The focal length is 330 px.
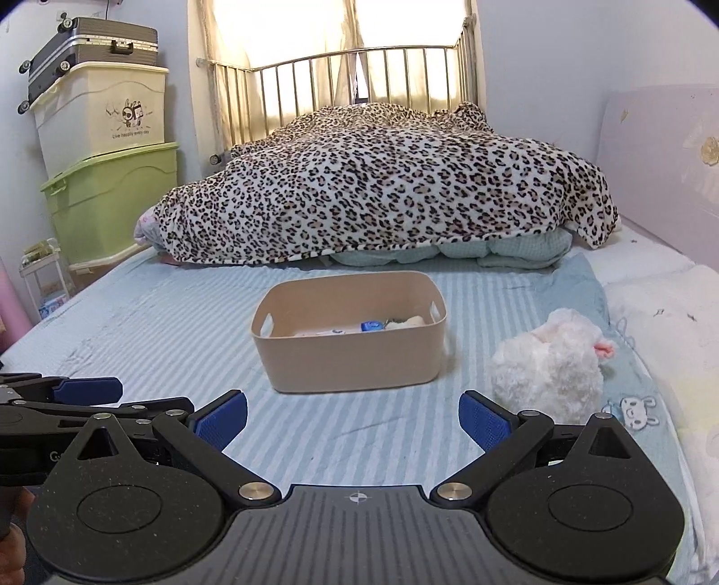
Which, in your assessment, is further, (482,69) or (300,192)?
(482,69)

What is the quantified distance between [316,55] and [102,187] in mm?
1549

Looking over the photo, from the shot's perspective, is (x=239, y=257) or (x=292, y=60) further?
(x=292, y=60)

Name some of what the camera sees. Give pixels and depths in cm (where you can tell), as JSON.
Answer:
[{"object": "white plush toy", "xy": [548, 367], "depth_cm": 37.5}, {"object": "beige plastic bin", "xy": [351, 356], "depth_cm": 47.7}, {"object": "padded pink board", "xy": [665, 171]}, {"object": "blue packet", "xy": [371, 325]}]

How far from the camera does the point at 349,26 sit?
1.57 m

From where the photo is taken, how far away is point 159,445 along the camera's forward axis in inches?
2.94

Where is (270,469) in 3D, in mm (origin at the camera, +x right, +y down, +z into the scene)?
(-112, 195, 389)

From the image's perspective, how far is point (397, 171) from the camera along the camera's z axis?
0.81 metres

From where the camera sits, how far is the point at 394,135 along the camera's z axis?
34.65 inches

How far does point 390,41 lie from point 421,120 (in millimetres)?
730

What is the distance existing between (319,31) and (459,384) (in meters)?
2.30

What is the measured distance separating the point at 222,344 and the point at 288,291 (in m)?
0.18

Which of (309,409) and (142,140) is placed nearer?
(309,409)

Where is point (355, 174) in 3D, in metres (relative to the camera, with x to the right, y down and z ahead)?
(-0.006, -0.372, 0.830)

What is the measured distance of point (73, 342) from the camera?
674 millimetres

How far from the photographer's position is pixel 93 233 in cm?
107.7

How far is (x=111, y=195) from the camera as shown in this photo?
1085 millimetres

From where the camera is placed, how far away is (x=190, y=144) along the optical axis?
148.8 cm
